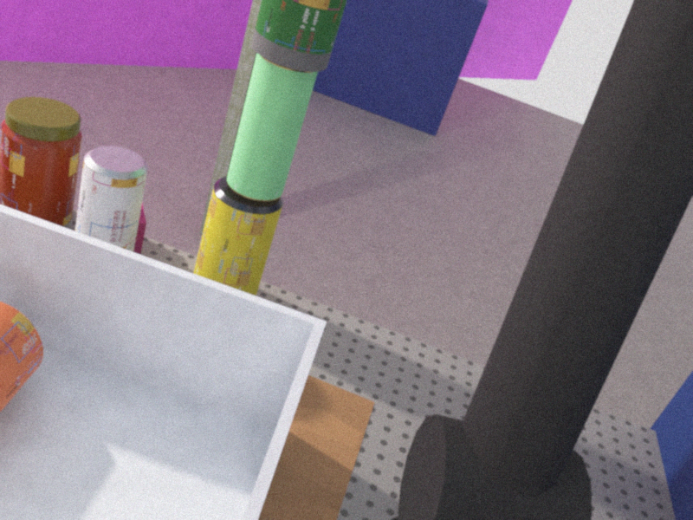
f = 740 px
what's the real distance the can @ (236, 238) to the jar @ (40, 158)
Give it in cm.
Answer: 20.1 cm
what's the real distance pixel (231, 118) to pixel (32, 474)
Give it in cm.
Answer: 176.4 cm
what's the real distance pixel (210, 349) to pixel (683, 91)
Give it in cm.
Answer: 38.6 cm
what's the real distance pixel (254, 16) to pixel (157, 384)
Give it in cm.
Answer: 160.7 cm
